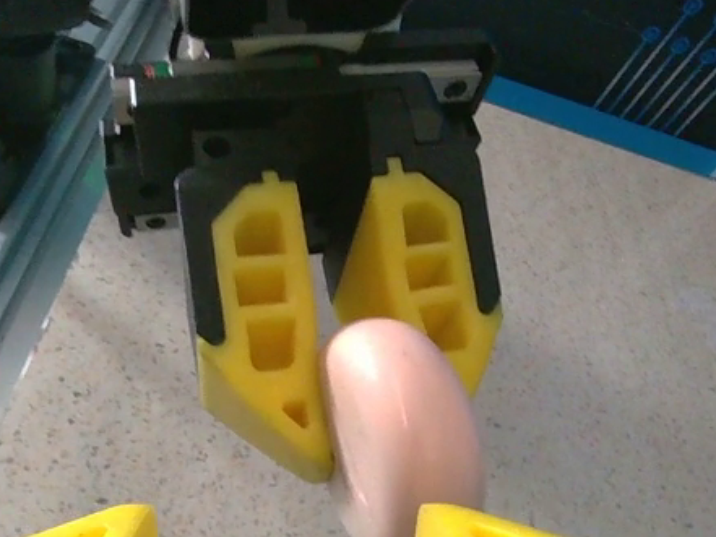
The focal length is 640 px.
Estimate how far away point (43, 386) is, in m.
0.351
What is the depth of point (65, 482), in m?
0.324
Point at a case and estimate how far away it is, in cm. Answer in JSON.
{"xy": [403, 416], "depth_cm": 10.9}
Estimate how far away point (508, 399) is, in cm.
43.9
